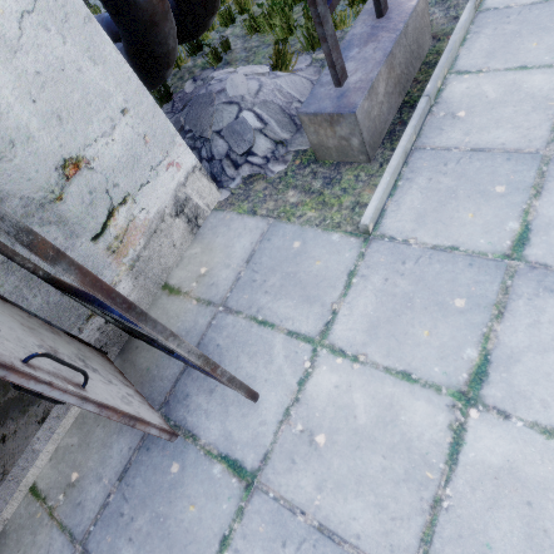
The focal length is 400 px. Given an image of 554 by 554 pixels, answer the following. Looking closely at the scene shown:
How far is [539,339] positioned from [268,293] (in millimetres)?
1871

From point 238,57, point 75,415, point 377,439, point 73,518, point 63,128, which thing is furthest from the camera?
point 238,57

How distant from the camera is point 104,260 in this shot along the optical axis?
11.0 feet

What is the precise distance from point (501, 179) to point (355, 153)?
1205 millimetres

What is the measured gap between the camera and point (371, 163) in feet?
12.2

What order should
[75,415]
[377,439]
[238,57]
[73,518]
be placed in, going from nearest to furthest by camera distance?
[377,439] → [73,518] → [75,415] → [238,57]

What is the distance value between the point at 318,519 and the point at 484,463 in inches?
38.2

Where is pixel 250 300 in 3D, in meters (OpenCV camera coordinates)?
(-0.24, 0.19, 3.44)

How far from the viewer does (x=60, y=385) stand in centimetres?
207

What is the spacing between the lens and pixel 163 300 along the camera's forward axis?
151 inches

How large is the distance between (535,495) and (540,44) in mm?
3715

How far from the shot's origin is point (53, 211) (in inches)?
115

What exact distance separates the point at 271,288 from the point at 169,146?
1.64 meters

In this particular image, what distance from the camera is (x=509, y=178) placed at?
309 cm

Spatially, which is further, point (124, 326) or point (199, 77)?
point (199, 77)

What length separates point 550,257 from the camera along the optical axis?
2684mm

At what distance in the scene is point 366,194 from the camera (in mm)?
3548

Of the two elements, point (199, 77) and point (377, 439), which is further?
point (199, 77)

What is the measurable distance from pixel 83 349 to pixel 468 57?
447cm

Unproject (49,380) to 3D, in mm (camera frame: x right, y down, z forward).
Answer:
(-1192, 537, 2051)

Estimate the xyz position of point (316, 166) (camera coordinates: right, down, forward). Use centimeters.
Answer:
(38, -111, 399)

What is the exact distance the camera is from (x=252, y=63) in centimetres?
566

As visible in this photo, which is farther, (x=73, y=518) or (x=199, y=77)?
(x=199, y=77)
